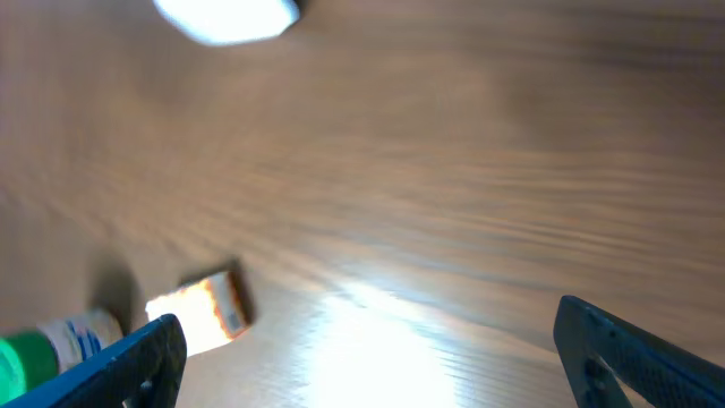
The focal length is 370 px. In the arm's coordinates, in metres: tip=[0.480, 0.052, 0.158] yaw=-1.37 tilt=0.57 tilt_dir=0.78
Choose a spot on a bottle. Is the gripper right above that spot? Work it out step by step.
Bottle: pixel (43, 350)
Going straight down, the gripper lands at: (440, 264)
Error right in the picture ≈ -0.306 m
Error up in the picture ≈ -0.079 m
Picture right, in the arm's axes = (cos(yaw), sin(yaw)) = (cos(-1.37), sin(-1.37)) = (0.199, -0.980)
Picture up, in the arm's axes = (-sin(yaw), cos(yaw)) = (0.980, 0.199)
Move = error right × picture right + error up × picture up = -0.306 × (0.199, -0.980) + (-0.079) × (0.980, 0.199) = (-0.138, 0.284) m
Goal = tip + move = (0.480, 0.052) + (-0.138, 0.284) = (0.342, 0.336) m
Distance to move = √((-0.138)² + 0.284²) = 0.316 m
Lined up (within 0.02 m)? 0.316 ≥ 0.02, so no
